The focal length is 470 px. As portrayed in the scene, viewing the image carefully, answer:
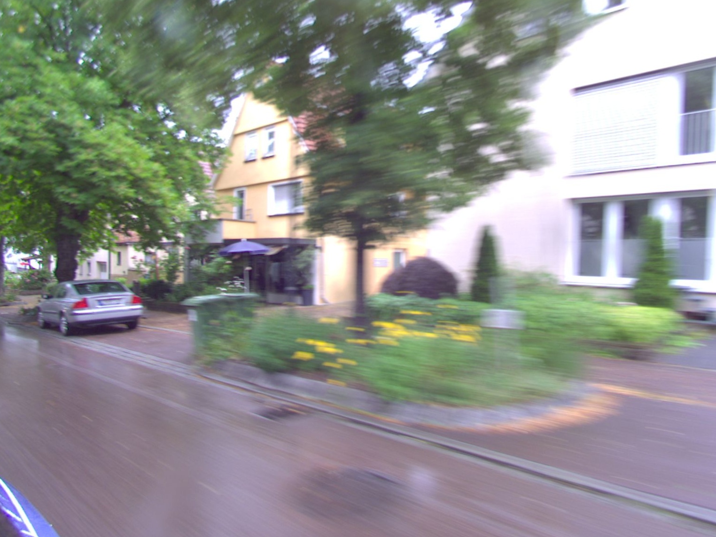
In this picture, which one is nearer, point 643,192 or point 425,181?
point 425,181

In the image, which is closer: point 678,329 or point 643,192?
point 678,329

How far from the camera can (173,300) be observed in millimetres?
18825

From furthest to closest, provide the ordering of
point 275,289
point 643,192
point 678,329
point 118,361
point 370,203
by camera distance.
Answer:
point 275,289 > point 118,361 > point 643,192 > point 678,329 > point 370,203

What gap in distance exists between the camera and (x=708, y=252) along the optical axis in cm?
977

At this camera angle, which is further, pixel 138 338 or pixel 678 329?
pixel 138 338

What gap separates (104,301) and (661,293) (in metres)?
13.2

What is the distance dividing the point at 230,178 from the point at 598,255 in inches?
675

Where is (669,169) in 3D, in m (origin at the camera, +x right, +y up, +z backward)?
(6.98, 2.16, -10.11)

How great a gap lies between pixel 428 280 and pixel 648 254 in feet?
15.5

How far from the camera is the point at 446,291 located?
10.9 m

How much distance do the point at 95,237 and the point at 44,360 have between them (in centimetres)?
1578

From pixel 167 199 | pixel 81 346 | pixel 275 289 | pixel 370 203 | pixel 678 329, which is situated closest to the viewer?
pixel 370 203

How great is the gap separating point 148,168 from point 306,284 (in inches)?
278

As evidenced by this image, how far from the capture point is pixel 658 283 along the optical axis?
932cm

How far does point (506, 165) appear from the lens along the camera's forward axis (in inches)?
370

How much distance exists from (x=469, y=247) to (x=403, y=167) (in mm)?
8413

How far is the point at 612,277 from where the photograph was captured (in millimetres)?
11135

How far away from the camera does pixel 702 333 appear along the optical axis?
27.3 feet

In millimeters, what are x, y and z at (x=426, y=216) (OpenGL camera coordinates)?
(887, 649, -5986)

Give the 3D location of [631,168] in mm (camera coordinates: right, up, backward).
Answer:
(6437, 2275, -10642)

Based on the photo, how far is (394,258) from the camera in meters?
21.8

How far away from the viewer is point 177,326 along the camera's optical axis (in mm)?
14101
